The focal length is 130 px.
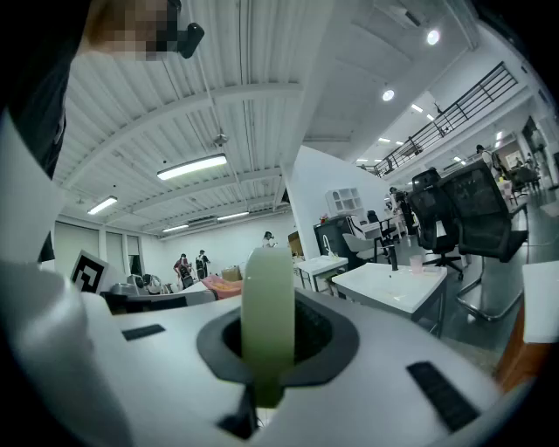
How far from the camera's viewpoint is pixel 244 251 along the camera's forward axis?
489.2 cm

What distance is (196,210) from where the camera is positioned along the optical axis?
4.192 meters

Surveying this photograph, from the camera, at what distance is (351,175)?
3.945 m

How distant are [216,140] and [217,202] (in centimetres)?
298.7

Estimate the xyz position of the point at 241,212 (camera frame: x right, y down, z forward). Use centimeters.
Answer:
(-152.4, -46.4, 475.5)

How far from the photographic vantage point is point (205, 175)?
256.1 centimetres

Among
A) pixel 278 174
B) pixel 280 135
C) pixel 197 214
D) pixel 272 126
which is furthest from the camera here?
pixel 197 214

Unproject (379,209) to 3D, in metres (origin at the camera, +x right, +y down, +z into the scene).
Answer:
(3.275, -0.543, 3.867)

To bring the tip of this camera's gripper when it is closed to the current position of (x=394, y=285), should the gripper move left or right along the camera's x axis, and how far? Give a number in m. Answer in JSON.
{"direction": "right", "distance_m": 0.666}

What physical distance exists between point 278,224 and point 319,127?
5.408 m

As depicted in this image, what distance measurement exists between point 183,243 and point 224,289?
381.5 cm

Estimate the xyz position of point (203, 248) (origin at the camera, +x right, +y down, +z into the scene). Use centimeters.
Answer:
(-309.3, 90.7, 464.5)

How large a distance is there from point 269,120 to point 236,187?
216.0 cm

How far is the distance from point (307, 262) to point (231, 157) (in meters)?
2.337

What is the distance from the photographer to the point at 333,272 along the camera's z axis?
1.503m

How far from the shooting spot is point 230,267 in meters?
4.743

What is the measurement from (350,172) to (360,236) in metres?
2.887

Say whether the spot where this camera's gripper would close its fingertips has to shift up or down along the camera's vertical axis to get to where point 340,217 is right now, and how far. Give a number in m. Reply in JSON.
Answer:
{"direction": "up", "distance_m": 0.171}

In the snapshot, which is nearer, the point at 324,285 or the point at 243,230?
the point at 324,285

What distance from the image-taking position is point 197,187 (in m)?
2.721

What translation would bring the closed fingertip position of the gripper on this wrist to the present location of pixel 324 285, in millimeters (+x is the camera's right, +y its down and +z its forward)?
(782, 1059, 2157)

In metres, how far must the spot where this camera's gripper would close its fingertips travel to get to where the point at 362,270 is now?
1.210

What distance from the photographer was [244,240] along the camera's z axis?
16.252 feet

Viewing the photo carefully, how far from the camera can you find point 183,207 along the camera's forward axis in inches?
143.59

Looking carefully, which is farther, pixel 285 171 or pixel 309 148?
pixel 309 148

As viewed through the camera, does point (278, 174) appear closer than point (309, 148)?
Yes

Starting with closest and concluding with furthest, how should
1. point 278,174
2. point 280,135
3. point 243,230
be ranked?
point 280,135 → point 278,174 → point 243,230
